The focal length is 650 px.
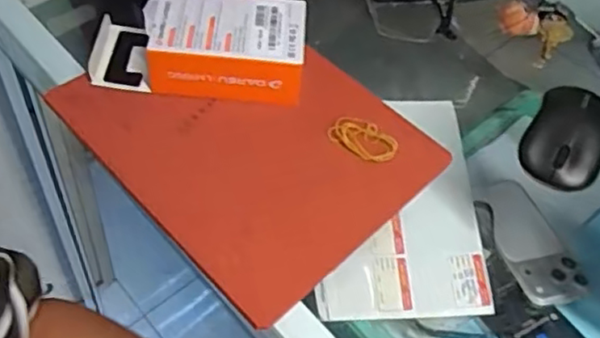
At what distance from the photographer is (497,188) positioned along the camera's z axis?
72.2 centimetres

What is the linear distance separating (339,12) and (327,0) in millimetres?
27

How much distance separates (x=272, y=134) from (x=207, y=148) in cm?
5.2

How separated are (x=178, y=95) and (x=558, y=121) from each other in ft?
0.930

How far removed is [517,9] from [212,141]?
294mm

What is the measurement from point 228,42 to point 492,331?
0.355m

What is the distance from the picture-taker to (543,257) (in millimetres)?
655

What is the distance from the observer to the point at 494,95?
72.8cm

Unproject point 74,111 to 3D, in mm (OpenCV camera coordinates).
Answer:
(-169, -43, 473)

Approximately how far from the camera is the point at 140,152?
0.460 meters

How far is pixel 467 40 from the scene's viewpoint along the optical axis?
0.704m

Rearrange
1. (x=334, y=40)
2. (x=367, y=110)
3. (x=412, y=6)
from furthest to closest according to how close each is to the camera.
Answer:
(x=334, y=40) > (x=412, y=6) > (x=367, y=110)

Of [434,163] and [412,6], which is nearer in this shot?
[434,163]

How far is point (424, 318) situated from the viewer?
0.613m

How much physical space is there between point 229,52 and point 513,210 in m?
0.379

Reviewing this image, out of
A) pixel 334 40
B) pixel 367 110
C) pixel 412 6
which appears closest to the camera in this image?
pixel 367 110

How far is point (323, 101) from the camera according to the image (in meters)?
0.505

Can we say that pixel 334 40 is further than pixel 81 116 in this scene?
Yes

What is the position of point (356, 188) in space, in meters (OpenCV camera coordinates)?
(0.041, 0.013, 0.480)

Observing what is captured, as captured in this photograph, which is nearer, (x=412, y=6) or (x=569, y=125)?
(x=569, y=125)

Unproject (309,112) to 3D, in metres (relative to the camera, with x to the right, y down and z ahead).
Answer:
(0.007, -0.044, 0.503)

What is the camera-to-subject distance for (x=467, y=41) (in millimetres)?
706

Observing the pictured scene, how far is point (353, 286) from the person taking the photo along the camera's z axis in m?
0.592
